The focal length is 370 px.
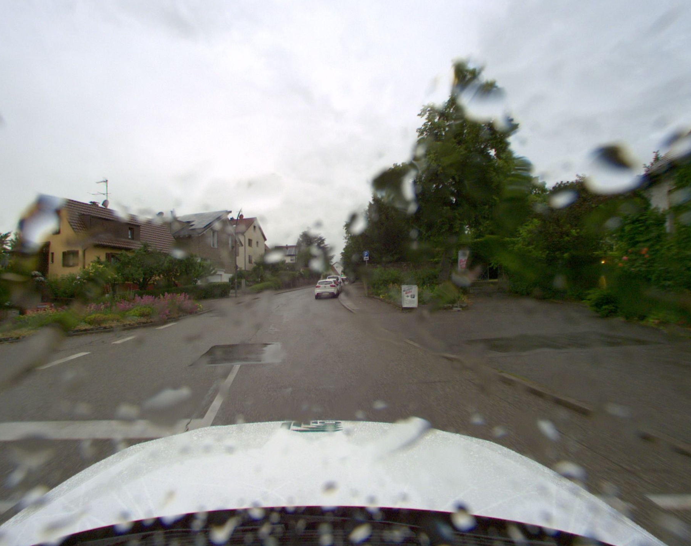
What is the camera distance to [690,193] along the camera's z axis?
389 inches

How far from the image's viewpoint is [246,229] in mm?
60861

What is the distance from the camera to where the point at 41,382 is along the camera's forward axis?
572 cm

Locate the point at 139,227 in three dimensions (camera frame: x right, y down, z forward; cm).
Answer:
(-1731, -373, 2937)

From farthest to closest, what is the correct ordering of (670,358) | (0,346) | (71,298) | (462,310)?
(71,298) → (462,310) → (0,346) → (670,358)

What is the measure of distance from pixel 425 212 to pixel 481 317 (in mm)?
9416

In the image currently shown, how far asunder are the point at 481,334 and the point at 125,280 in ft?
78.0

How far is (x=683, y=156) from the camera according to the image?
10.0 meters

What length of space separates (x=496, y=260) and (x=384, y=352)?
16.3 meters

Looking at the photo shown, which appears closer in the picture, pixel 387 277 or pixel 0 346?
pixel 0 346

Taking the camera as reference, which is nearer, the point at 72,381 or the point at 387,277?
the point at 72,381

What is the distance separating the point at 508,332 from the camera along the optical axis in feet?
30.8

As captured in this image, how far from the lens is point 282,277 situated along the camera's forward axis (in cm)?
5478

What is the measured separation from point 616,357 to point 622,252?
7.39 m

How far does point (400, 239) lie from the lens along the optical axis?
28.3m

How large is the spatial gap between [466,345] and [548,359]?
1.69 m

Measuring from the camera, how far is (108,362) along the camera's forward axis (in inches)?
285

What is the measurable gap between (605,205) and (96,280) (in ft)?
86.6

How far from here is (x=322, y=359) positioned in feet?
23.4

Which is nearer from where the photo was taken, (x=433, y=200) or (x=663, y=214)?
(x=663, y=214)

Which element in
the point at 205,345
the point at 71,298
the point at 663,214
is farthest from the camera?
the point at 71,298

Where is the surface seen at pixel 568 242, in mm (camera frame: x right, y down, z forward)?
(9725, -1334, 17706)

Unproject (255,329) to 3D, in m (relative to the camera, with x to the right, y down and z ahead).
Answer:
(-2.94, 1.79, 11.62)
